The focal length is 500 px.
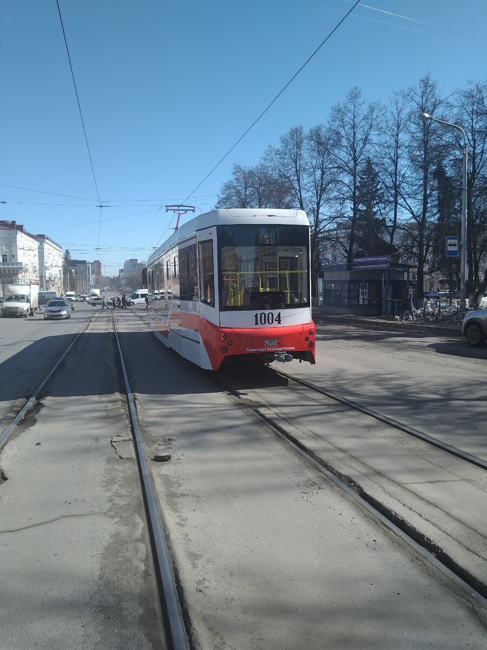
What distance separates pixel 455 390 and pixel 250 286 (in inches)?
163

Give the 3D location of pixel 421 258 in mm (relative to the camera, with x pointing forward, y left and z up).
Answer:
(31438, -11313, 4206)

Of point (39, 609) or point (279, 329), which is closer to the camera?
point (39, 609)

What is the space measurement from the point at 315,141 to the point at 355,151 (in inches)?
122

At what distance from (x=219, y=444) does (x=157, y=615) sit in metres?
3.11

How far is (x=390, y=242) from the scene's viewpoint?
3344 cm

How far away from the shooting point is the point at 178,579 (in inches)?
129

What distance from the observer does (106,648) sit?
2.65 meters

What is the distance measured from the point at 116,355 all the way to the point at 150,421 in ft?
25.1

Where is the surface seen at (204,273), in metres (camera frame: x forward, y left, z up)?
(9.39, 0.73, 0.97)

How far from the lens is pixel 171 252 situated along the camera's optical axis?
1266cm

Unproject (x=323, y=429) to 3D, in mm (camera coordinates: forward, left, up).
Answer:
(6586, -1068, -1385)

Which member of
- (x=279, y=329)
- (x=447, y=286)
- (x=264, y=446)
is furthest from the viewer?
(x=447, y=286)

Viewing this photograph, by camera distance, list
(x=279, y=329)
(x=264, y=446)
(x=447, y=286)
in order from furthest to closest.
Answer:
(x=447, y=286)
(x=279, y=329)
(x=264, y=446)

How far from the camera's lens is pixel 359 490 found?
182 inches

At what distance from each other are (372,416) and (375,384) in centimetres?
256

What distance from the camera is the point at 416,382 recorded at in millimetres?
9695

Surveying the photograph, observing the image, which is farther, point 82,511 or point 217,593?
point 82,511

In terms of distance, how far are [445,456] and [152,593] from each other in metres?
3.69

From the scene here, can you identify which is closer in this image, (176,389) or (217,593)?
(217,593)

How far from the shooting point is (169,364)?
1257 centimetres

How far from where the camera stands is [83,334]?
21.9 m

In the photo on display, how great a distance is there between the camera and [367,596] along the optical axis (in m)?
3.07
